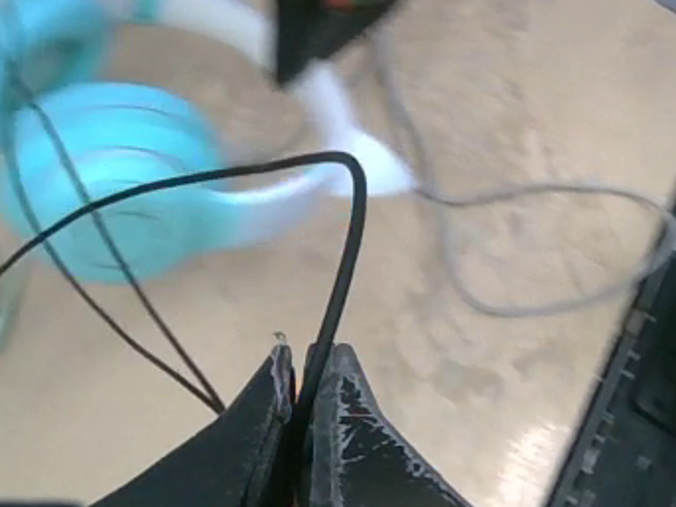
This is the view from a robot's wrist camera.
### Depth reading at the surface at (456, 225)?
~23.1 inches

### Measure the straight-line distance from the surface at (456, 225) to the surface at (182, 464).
~19.9 inches

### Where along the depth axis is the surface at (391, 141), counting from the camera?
~23.8 inches

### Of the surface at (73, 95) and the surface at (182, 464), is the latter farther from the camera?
nope

